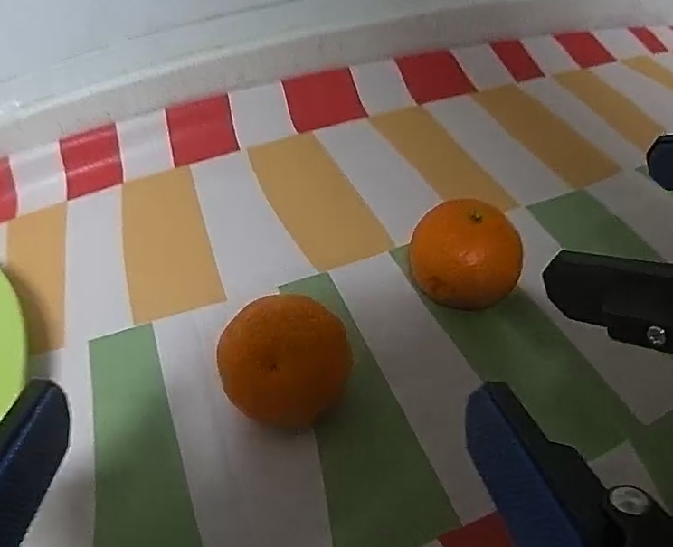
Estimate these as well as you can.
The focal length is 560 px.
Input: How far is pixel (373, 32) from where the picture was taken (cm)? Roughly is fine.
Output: Around 32cm
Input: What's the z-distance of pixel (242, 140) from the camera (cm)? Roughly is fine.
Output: Around 30cm
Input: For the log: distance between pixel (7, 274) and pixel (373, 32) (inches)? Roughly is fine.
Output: Around 10in
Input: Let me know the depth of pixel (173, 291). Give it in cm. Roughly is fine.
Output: Around 22cm
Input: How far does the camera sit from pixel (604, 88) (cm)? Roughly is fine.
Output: Around 33cm
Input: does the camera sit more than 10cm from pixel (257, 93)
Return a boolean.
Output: True
